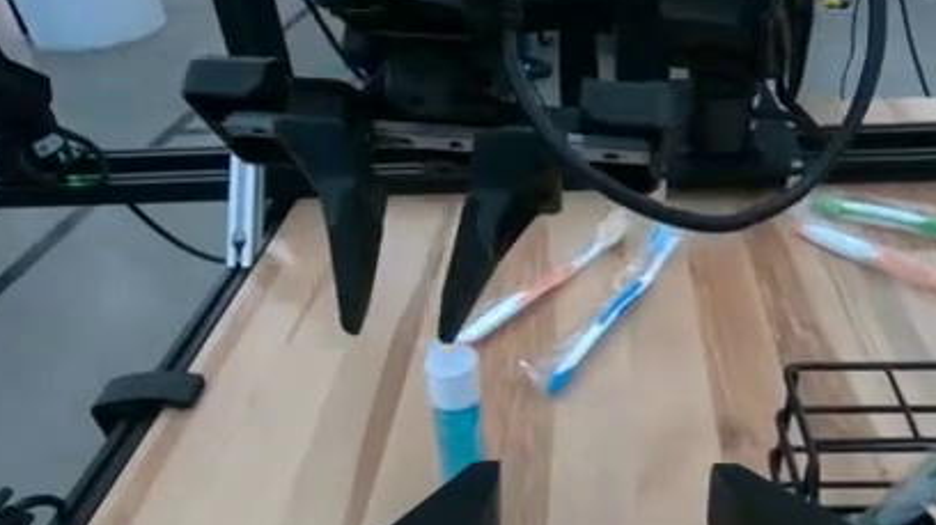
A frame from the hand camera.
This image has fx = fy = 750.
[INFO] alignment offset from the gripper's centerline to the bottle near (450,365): left by 4.6cm, down by 5.3cm
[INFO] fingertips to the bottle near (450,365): 20.6cm
